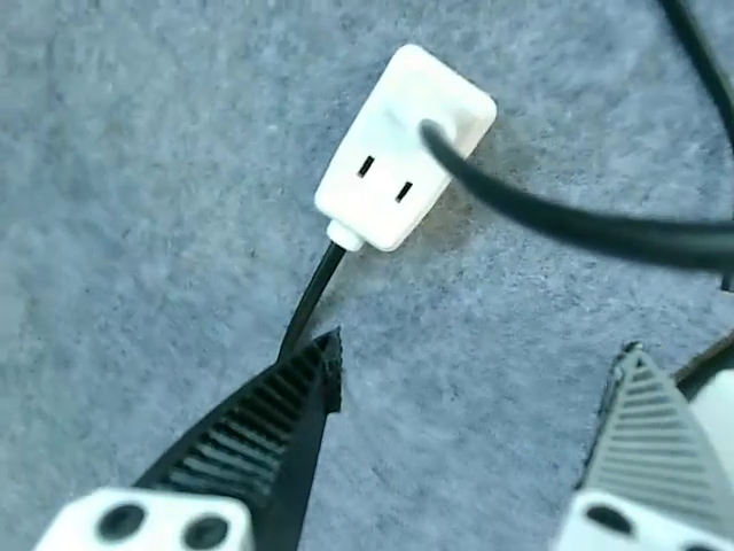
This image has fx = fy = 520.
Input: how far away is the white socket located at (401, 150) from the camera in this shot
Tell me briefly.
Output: Roughly 14.7 cm from the viewpoint.
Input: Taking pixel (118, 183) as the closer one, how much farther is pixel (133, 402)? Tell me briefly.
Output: By about 3.4 cm.
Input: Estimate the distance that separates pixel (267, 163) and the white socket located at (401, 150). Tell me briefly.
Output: Straight line: 5.3 cm.
